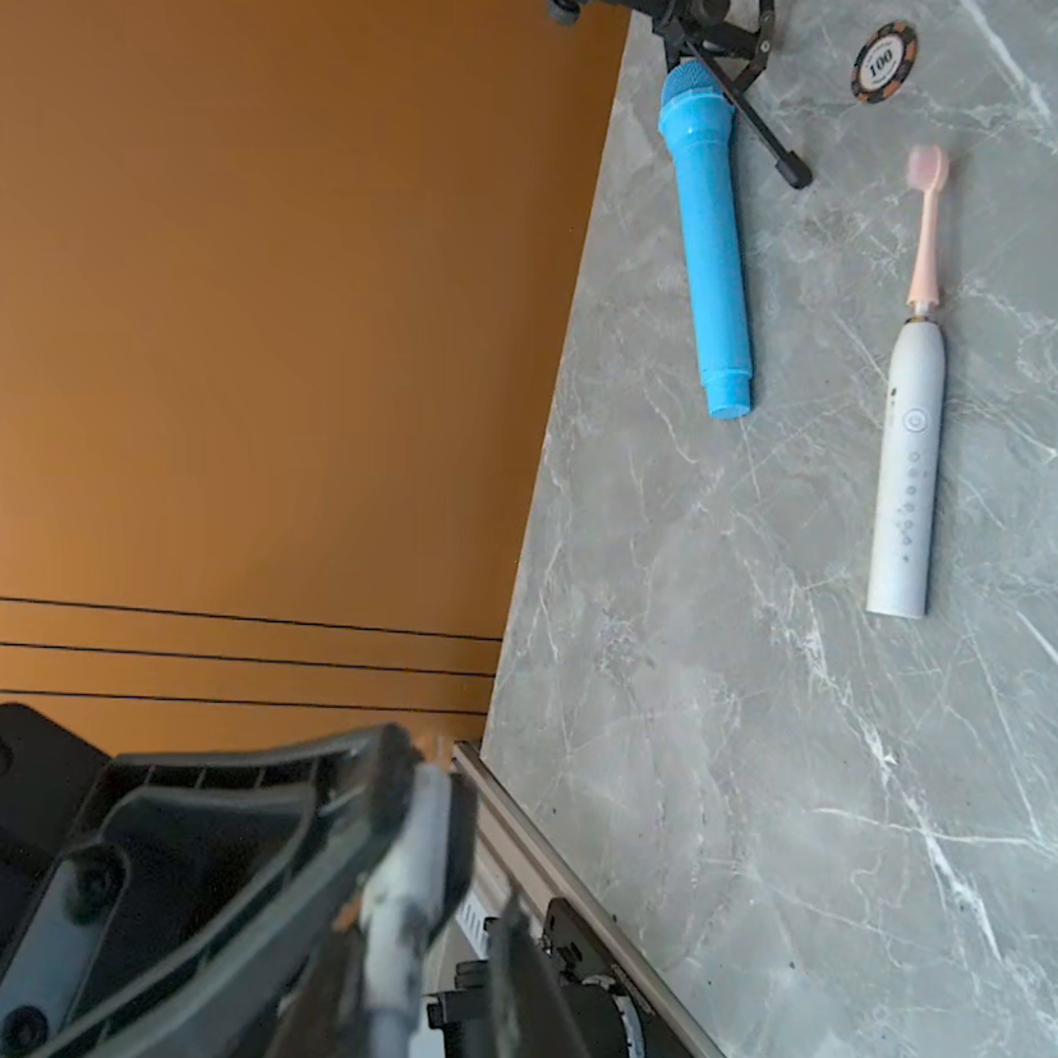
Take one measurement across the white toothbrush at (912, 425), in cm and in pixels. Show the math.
Physical size ≈ 21.6 cm
Edges: (895, 617), (939, 147)
Size in the image = √((939 - 895)² + (617 - 147)²) = 472 px
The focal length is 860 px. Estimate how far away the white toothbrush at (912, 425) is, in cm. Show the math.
Depth = focal length × physical size / size in the image = 860 × 21.6 / 472 = 39.4 cm
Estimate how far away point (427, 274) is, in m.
0.767
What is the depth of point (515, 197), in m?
0.783
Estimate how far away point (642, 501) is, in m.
0.636
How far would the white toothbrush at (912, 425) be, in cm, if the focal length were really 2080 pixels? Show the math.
Depth = focal length × physical size / size in the image = 2080 × 21.6 / 472 = 95.2 cm
